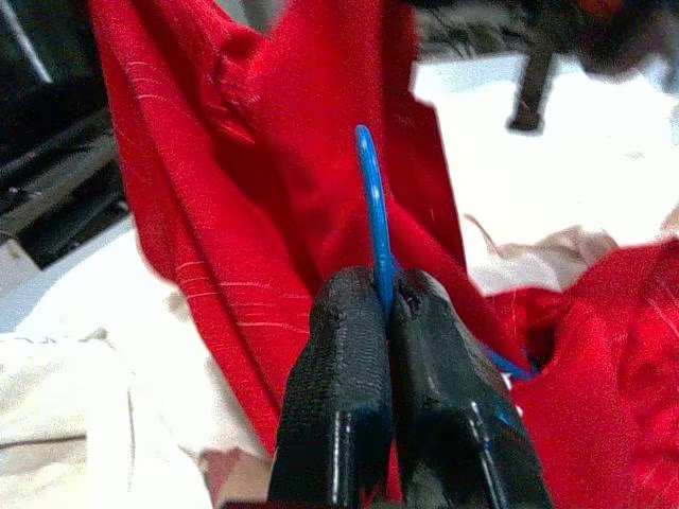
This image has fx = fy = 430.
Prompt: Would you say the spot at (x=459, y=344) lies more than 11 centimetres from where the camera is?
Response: No.

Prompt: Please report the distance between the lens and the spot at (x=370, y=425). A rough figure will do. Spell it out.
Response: Six centimetres.

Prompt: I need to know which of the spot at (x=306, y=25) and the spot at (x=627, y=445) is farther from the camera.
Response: The spot at (x=627, y=445).

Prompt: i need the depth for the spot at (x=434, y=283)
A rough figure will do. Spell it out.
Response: Eight centimetres.

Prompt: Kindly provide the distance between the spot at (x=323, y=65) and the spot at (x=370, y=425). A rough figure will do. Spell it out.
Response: Twelve centimetres.

